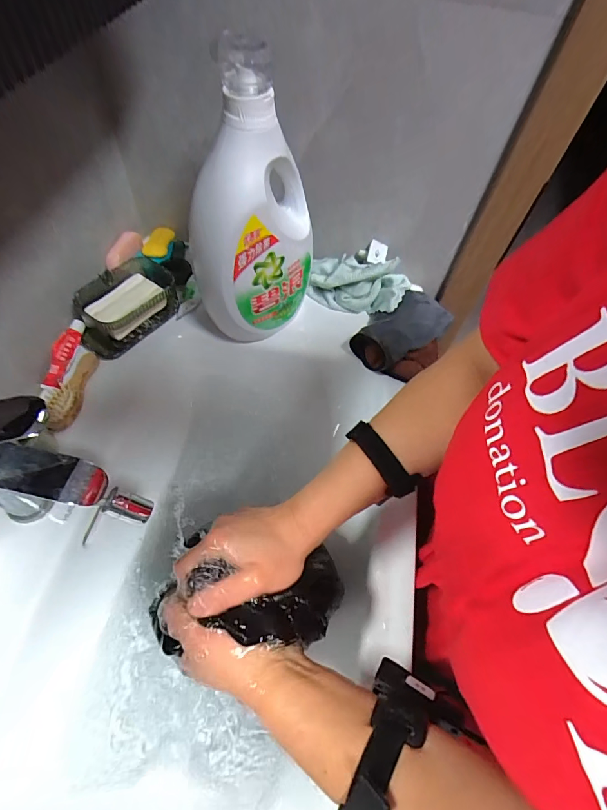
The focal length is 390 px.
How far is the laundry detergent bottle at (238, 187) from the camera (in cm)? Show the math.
Endpoints: (251, 37), (249, 342)
Physical size: about 39.0 cm
Apparent size = sqrt((251 - 249)^2 + (342 - 37)^2) = 305 px
Depth = focal length * physical size / apparent size = 390 * 39.0 / 305 = 49.9 cm
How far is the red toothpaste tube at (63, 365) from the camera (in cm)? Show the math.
Endpoints: (79, 319), (41, 398)
Physical size: about 11.9 cm
Apparent size = sqrt((79 - 41)^2 + (398 - 319)^2) = 88 px
Depth = focal length * physical size / apparent size = 390 * 11.9 / 88 = 52.7 cm
